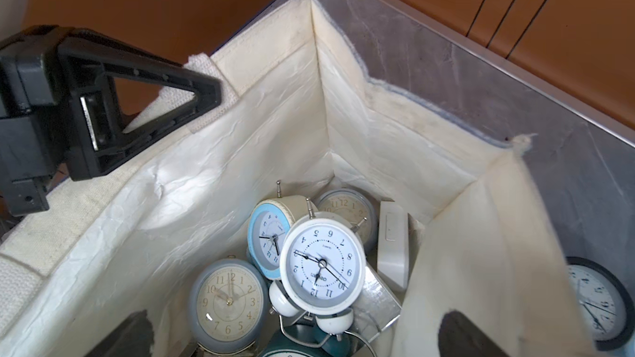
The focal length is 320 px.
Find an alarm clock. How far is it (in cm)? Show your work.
Position in the image: (227, 296)
Edges: (188, 297), (265, 315)
Span in the image = sqrt((265 - 188)^2 + (315 - 297)^2) = 79 px
Physical span: about 8.2 cm
Distance = focal length * physical span / span in the image = 320 * 8.2 / 79 = 33.2 cm
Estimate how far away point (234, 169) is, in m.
0.25
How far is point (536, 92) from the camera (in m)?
0.48
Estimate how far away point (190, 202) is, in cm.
24.3
